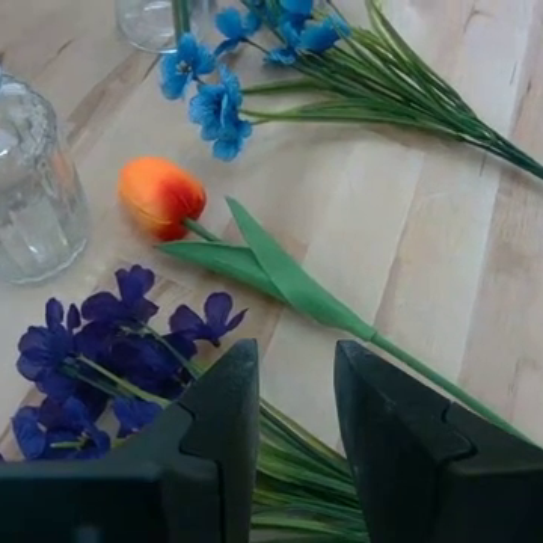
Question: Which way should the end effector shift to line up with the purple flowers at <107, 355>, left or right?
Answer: Left.

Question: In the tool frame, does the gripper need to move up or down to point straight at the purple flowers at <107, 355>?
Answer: Down.

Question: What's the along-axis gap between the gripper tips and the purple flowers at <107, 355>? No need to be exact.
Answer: 7cm.

